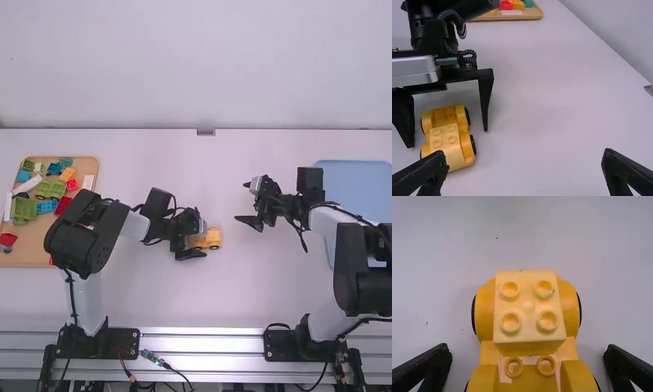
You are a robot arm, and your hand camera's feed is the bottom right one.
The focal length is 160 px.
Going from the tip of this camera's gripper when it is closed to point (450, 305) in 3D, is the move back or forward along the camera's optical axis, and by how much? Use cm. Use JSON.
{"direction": "forward", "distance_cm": 2.0}

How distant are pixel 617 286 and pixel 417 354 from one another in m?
0.150

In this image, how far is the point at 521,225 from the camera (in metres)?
0.158

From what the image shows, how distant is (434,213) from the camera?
0.541 ft

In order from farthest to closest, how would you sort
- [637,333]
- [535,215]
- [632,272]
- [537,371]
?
[535,215] → [632,272] → [637,333] → [537,371]

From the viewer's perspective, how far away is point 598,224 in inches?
6.33

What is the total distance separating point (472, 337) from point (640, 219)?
0.198m

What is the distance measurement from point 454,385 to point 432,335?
0.036m

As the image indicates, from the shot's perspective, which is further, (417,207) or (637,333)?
(417,207)

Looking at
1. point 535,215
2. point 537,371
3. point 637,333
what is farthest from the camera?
point 535,215

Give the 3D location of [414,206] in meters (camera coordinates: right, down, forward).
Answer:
(-0.120, -0.095, 0.170)

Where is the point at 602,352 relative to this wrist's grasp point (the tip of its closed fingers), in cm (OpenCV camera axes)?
(4.8, 0.2, 0.6)

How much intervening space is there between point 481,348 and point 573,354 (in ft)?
0.158

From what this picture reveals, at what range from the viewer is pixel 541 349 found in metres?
0.076

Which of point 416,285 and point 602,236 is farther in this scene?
point 602,236

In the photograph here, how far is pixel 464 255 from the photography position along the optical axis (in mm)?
138

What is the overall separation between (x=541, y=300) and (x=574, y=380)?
1.47 inches

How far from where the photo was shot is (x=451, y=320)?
110mm

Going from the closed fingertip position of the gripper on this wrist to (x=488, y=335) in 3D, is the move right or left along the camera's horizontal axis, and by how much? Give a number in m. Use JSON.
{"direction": "left", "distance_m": 0.020}

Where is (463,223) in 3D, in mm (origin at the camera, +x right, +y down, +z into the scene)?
(-63, -71, 158)

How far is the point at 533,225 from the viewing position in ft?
0.519

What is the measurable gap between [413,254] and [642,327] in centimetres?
19.1

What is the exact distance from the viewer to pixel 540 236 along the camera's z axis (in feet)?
0.495

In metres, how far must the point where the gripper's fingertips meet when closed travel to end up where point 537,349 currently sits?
0.022

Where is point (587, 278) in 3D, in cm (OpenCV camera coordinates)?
(5.0, -1.4, 12.9)

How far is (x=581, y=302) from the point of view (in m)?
0.118
